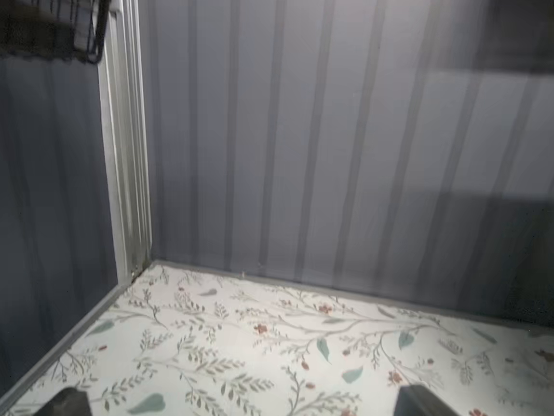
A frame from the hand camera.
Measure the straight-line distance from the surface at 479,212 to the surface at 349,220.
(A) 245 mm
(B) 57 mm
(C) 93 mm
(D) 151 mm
D
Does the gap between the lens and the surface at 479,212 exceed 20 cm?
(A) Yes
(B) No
A
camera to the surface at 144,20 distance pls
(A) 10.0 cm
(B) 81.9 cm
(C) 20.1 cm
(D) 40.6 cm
D
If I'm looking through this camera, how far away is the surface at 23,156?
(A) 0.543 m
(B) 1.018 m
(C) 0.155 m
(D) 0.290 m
D
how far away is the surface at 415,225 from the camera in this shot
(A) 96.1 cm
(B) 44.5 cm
B
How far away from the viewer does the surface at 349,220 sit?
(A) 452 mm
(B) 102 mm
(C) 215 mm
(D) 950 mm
A
